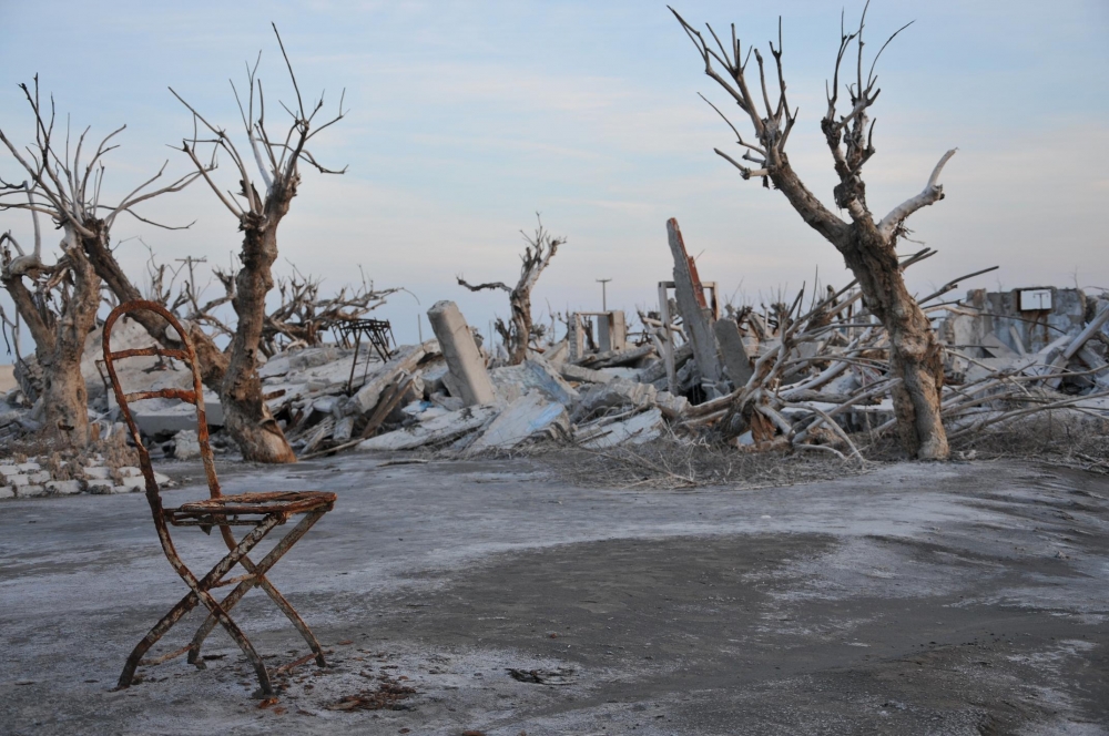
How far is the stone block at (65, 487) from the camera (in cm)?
950.0
